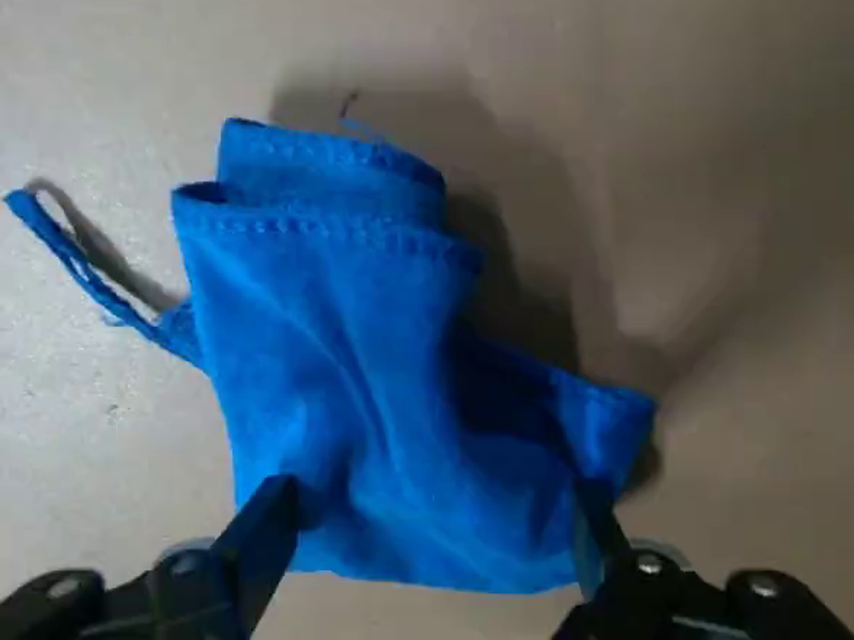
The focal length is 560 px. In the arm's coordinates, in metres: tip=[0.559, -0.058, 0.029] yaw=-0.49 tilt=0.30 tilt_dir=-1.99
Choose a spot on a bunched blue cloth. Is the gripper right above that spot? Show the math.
Bunched blue cloth: at (334, 363)
Going straight down, the gripper lands at: (435, 490)
Gap right in the image ≈ -0.021 m
Gap up in the image ≈ 0.046 m
Image right, in the arm's axes = (cos(yaw), sin(yaw)) = (cos(-0.49), sin(-0.49)) = (0.882, -0.471)
Image up, in the arm's axes = (-sin(yaw), cos(yaw)) = (0.471, 0.882)
Move = gap right * image right + gap up * image up = -0.021 * (0.882, -0.471) + 0.046 * (0.471, 0.882) = (0.003, 0.050) m
Target = tip + move = (0.559, -0.058) + (0.003, 0.050) = (0.562, -0.008) m
Distance to move = sqrt(0.003^2 + 0.050^2) = 0.050 m
Lined up (within 0.02 m)? 0.050 >= 0.02, so no
